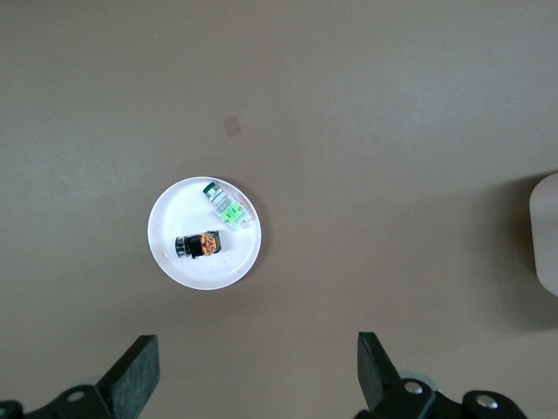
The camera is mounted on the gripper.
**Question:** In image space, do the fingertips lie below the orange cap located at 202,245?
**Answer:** Yes.

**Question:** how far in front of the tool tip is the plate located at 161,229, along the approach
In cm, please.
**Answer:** ~39.6 cm.

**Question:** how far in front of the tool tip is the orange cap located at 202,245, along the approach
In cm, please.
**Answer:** ~36.7 cm.

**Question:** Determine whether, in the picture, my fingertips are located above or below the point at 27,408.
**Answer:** Above.

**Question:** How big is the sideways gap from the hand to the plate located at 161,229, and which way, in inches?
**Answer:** 7.4 in left.

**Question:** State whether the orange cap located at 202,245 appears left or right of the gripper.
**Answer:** Left.

